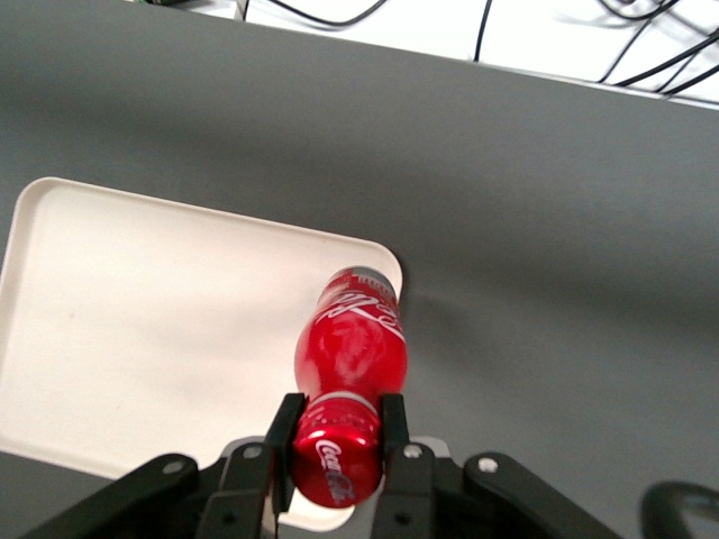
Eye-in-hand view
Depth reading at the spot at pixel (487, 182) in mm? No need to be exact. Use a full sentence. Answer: From the lens, the spot at pixel (487, 182) is about 395 mm away.
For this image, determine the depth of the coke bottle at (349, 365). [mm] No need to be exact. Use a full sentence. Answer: The depth at the coke bottle at (349, 365) is 144 mm.
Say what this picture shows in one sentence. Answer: A black robot gripper holds a red Coca-Cola bottle over the corner of a pale tray on a grey surface.
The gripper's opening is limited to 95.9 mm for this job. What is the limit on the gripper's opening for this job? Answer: The gripper's opening is limited to 95.9 mm.
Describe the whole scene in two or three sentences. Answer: A red Coca-Cola bottle is between the black fingers of a gripper at the bottom of the view. Below it is a pale, rounded-corner tray on a grey surface. Black cables run across a white area at the top.
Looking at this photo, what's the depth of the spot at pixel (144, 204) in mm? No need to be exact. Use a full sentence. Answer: Along the camera's viewing axis, the spot at pixel (144, 204) is 413 mm out.
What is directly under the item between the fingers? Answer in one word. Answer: Tray
